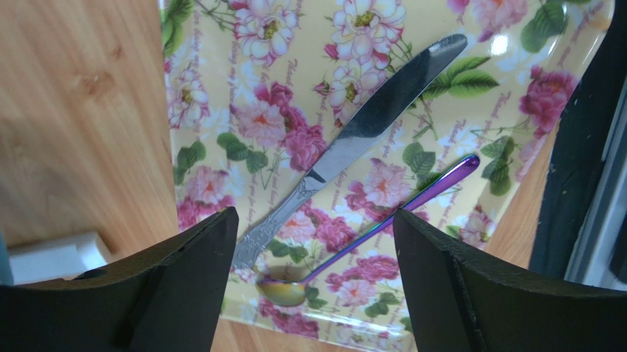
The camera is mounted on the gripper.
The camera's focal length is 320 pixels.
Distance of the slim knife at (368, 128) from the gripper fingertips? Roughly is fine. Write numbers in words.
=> Seven centimetres.
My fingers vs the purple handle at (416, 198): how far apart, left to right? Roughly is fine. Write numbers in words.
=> Right by six centimetres.
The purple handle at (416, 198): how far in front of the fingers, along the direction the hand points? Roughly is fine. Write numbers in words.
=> Four centimetres.
